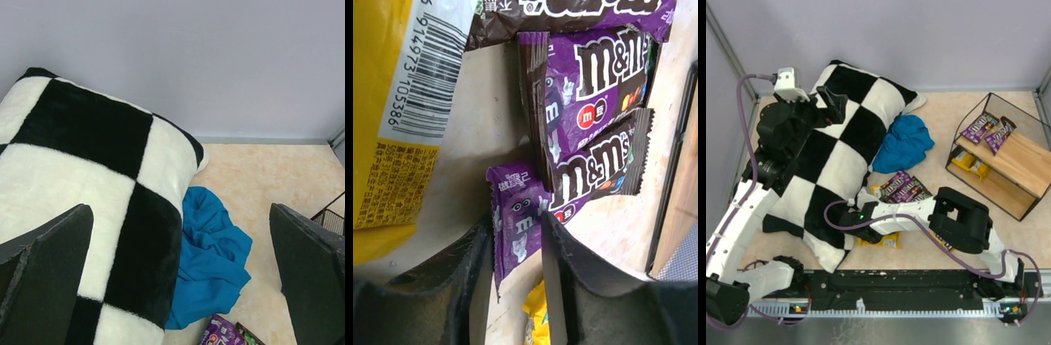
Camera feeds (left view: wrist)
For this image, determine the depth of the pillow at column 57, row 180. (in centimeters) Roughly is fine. 35cm
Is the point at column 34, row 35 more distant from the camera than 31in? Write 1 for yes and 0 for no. 0
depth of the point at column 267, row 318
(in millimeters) 527mm
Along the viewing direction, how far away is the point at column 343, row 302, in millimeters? 83mm
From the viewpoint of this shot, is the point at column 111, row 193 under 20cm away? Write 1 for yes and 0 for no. 0
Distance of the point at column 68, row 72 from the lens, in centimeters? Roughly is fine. 55cm
